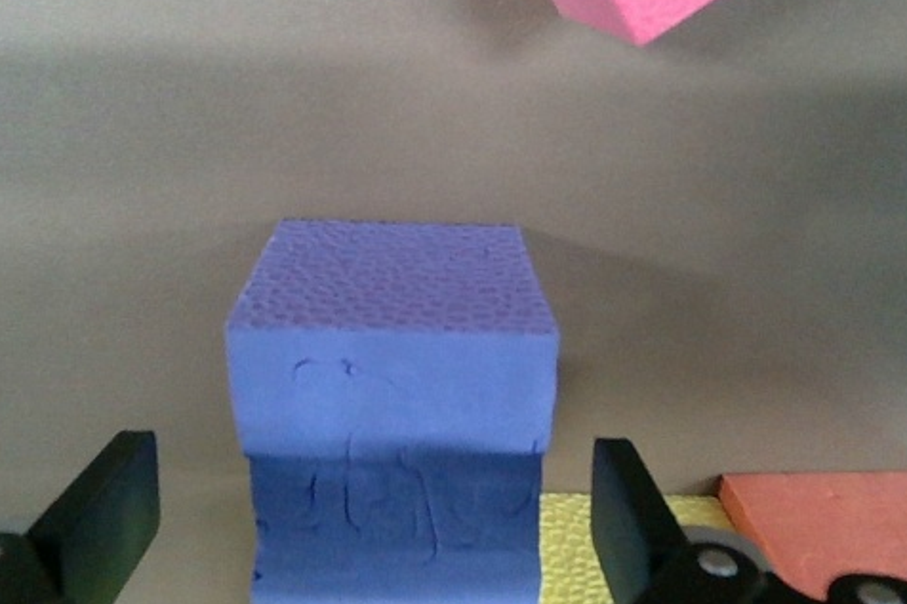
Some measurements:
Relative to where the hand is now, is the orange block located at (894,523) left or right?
Right, that's it.

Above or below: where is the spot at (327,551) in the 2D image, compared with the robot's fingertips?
The spot at (327,551) appears below the robot's fingertips in the 2D image.

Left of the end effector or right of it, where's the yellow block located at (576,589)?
The yellow block located at (576,589)? right.

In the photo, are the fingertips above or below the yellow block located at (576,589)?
In the photo, the fingertips are above the yellow block located at (576,589).

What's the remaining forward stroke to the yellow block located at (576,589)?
Approx. 1 cm.

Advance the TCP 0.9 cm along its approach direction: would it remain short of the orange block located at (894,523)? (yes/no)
Yes

